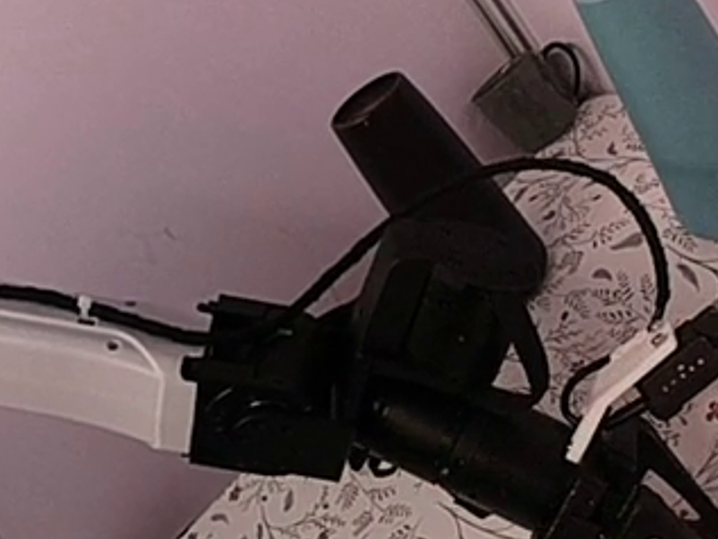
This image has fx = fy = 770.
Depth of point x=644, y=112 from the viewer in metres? 0.503 metres
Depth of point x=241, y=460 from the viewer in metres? 0.348 metres
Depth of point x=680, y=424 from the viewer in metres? 0.453 metres
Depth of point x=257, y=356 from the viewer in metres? 0.352 metres
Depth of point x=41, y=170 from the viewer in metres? 0.681 metres
